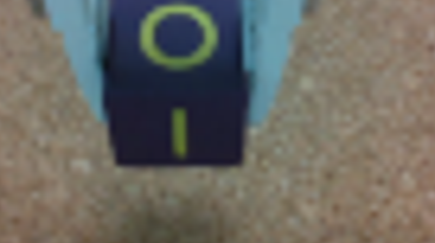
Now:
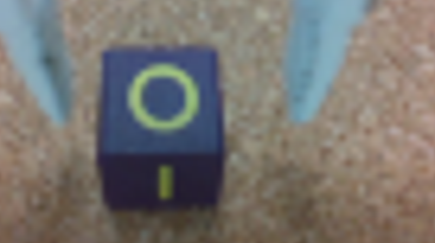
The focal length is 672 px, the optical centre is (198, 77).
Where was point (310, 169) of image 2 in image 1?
[356, 231]
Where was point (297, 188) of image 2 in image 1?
out of view
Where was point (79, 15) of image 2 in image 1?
hidden
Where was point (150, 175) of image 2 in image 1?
moved
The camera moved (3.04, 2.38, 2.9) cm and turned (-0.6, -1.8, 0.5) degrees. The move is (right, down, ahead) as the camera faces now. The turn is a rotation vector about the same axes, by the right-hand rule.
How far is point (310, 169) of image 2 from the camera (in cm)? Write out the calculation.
Match in image 1: (356, 231)
Lens distortion: small
Corrected for the turn = (356, 231) rotated by (0.6, 1.8, -0.5) degrees = (379, 223)
Shift in x = 379 - 310 = 69 px
Pixels from centre = 379 - 198 = 181 px
Depth = (focal length · move right - pixels from centre · move ahead) / shift = (672 · 3.04 - 181 · 2.9) / 69 = (2042.88 - 524.9) / 69 = 1517.98 / 69 = 22.0 cm
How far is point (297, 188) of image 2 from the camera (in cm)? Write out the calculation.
Match in image 1: out of view, so can't triangulate
Estimated depth ≈ 21.5 cm
